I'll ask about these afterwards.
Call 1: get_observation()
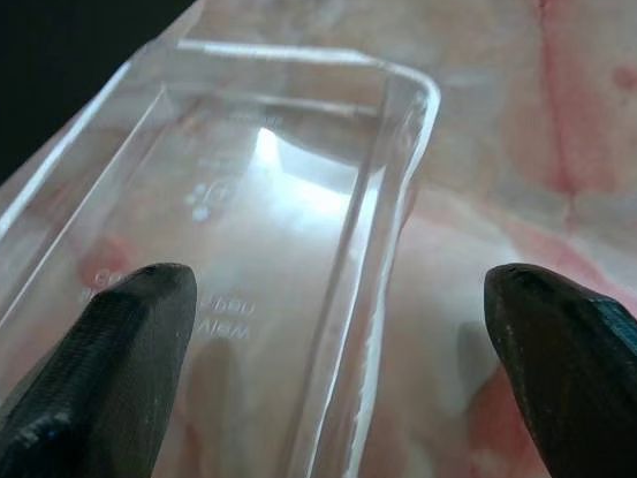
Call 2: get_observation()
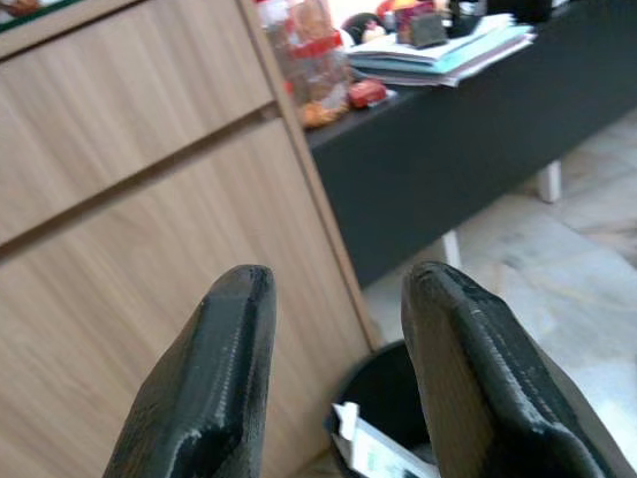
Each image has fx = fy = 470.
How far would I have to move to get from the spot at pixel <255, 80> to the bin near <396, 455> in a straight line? approximately 22.0 inches
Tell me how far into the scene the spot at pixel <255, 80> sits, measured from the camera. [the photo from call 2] approximately 21.5 inches
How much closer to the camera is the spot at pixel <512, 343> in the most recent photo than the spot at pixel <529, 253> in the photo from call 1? 2.4 inches
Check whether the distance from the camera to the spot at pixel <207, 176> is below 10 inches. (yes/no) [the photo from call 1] yes
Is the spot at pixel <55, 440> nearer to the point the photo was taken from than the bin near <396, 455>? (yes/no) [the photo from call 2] yes
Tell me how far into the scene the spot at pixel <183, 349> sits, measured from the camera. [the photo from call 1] approximately 3.9 inches
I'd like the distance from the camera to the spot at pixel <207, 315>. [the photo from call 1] approximately 4.8 inches
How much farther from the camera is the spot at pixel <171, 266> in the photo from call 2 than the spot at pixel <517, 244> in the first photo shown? 17.7 inches
